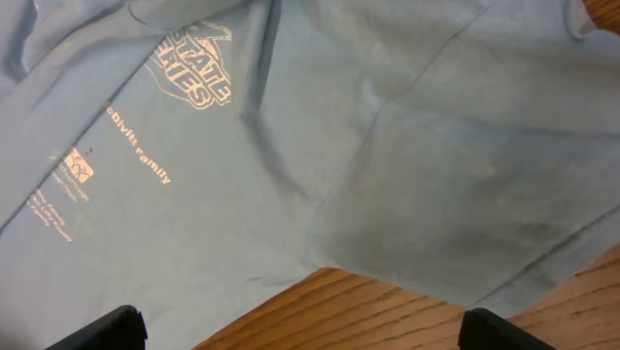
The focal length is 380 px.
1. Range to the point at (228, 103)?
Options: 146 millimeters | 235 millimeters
235 millimeters
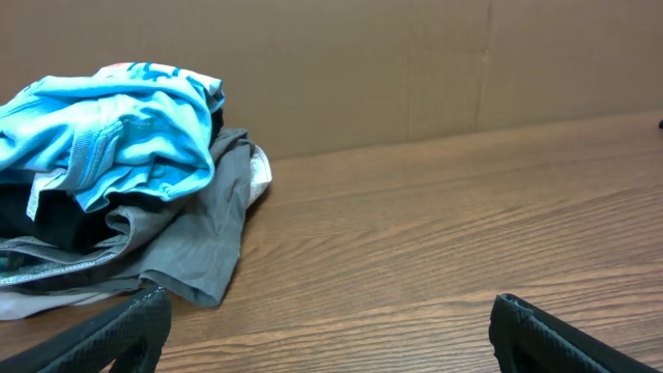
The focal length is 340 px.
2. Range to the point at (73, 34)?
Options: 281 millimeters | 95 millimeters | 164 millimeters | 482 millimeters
482 millimeters
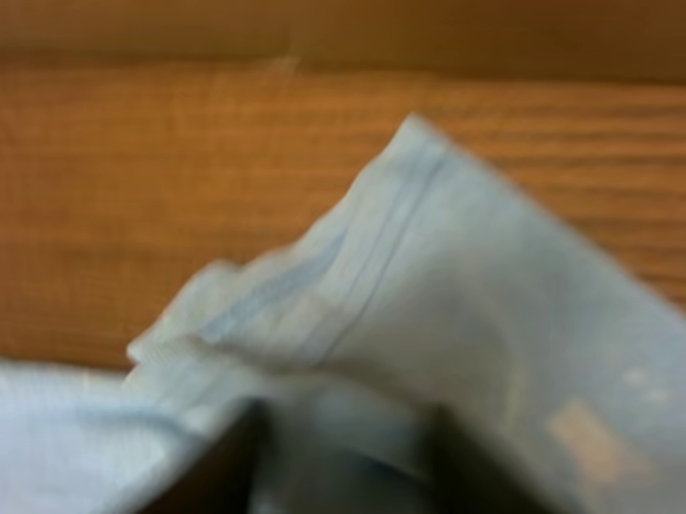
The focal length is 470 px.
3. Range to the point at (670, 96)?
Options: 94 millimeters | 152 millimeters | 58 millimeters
152 millimeters
